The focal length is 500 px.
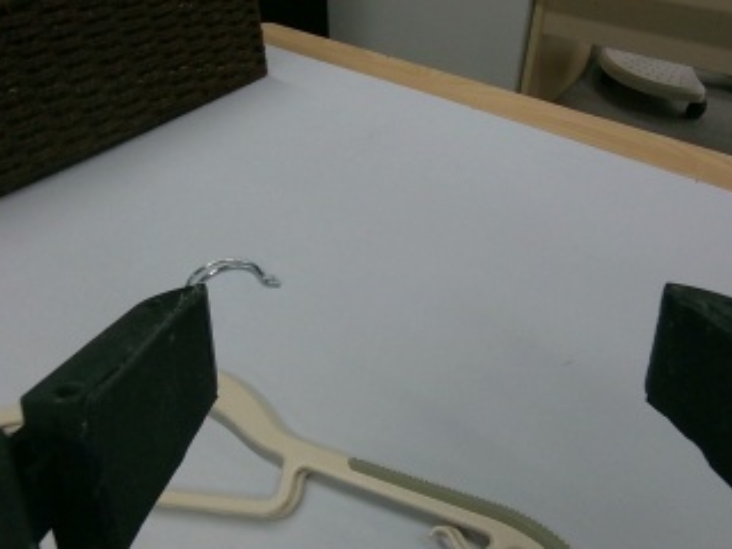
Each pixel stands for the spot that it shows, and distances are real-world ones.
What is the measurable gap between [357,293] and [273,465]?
4.44 inches

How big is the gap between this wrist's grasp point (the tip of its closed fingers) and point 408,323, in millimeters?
176

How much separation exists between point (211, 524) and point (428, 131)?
347 mm

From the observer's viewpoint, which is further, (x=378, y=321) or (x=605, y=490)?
(x=378, y=321)

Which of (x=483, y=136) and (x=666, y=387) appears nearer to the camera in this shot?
(x=666, y=387)

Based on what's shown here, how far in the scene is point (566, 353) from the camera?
0.872 feet

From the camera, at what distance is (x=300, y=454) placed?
0.757 feet

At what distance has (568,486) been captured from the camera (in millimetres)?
215

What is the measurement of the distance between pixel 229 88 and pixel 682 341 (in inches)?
19.61

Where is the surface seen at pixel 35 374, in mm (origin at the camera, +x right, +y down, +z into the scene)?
(-177, 53, 272)

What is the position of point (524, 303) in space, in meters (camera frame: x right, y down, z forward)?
(0.095, 0.017, 0.293)

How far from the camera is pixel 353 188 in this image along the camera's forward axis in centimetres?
38.2

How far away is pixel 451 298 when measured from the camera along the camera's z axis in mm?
298

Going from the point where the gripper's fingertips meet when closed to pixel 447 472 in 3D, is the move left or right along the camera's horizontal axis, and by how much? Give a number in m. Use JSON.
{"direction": "right", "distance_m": 0.023}

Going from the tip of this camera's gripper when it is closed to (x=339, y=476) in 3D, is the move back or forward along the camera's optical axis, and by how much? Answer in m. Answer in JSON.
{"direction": "forward", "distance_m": 0.110}

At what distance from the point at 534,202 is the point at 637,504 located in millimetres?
216

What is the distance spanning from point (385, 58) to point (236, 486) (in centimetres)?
52.2

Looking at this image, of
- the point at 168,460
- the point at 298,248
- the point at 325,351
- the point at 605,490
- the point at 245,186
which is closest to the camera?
the point at 168,460

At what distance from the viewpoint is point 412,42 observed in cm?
158.5

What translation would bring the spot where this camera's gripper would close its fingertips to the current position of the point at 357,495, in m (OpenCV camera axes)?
(-0.017, 0.090, 0.106)

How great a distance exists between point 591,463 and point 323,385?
133mm

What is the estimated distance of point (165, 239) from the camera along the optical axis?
34.9cm

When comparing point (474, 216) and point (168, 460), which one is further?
point (474, 216)

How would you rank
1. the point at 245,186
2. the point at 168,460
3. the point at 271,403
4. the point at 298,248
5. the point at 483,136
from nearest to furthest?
the point at 168,460
the point at 271,403
the point at 298,248
the point at 245,186
the point at 483,136

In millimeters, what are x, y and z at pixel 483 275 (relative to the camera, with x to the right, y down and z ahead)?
(74, 1, 311)

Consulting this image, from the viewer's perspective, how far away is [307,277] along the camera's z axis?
0.32m

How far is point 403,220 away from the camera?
35.2 cm
